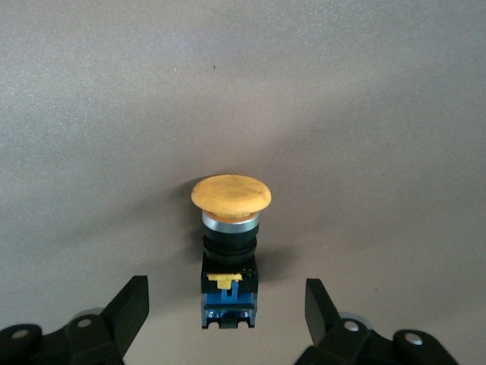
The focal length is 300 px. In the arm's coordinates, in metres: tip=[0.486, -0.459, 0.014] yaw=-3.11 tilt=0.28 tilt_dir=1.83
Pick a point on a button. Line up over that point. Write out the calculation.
Button: pixel (230, 243)
Spot straight below the gripper: (226, 297)
Offset right in the image ≈ 0.002 m
Offset up in the image ≈ 0.041 m
Image right, in the arm's axes = (cos(yaw), sin(yaw)) = (cos(-3.11), sin(-3.11)) = (-1.000, -0.032)
Image up, in the arm's axes = (-sin(yaw), cos(yaw)) = (0.032, -1.000)
Move = offset right * image right + offset up * image up = 0.002 * (-1.000, -0.032) + 0.041 * (0.032, -1.000) = (-0.001, -0.041) m
Target = tip + move = (0.486, -0.459) + (-0.001, -0.041) = (0.485, -0.500) m
Length of the move = sqrt((-0.001)^2 + (-0.041)^2) = 0.041 m
Already lined up (within 0.02 m)? 0.041 >= 0.02, so no
